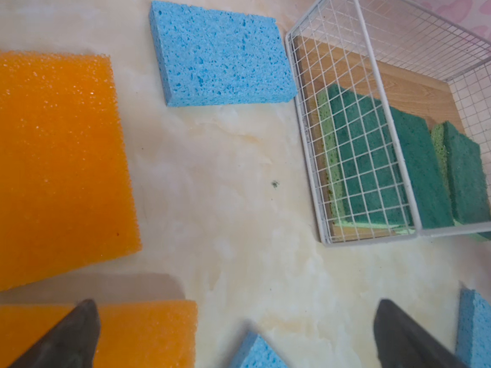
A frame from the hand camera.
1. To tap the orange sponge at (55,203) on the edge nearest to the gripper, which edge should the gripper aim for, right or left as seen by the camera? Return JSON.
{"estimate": "right"}
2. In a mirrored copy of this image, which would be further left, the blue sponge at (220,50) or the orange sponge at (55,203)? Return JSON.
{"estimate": "the blue sponge"}
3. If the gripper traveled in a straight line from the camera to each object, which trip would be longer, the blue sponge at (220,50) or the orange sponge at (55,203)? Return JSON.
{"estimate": "the blue sponge"}
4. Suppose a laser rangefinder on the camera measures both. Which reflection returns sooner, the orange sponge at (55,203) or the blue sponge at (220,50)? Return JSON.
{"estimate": "the orange sponge"}
